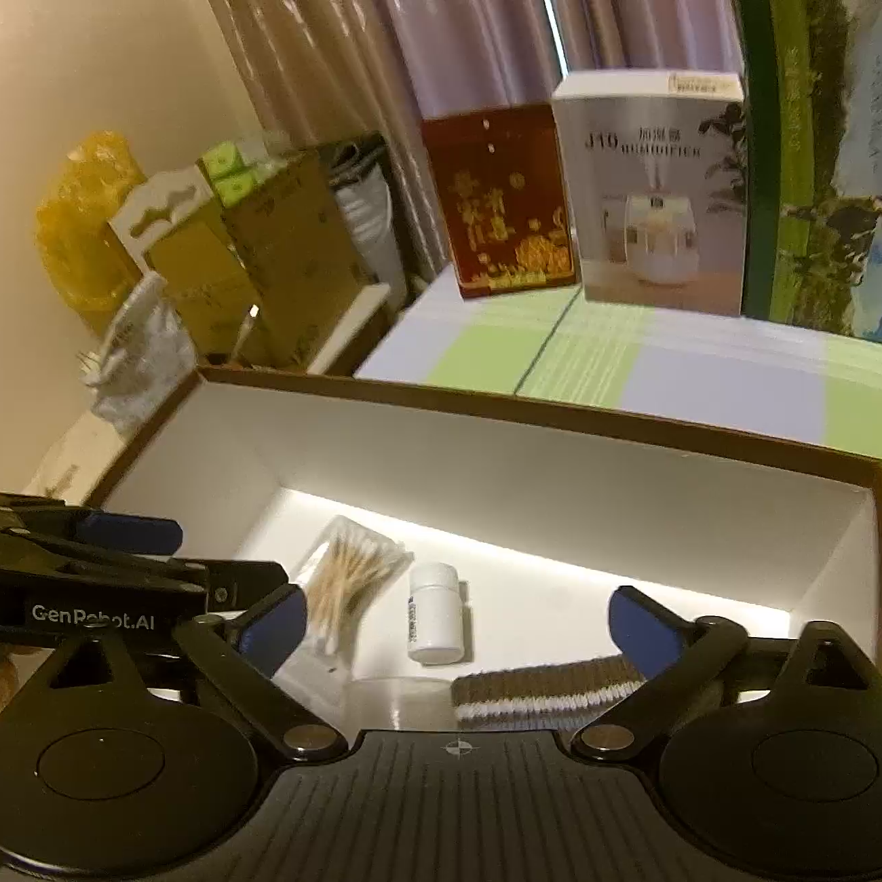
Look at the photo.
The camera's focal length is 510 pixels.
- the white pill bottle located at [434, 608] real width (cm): 2.7
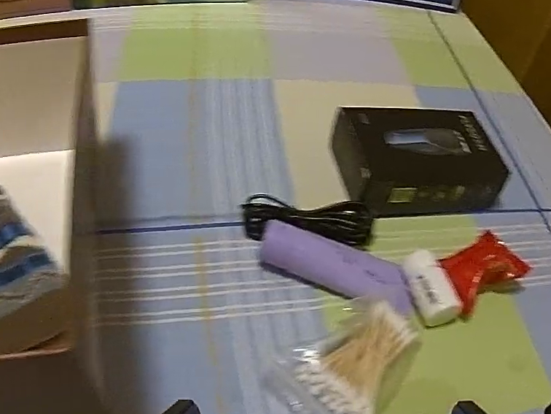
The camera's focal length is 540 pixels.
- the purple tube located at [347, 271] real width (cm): 3.1
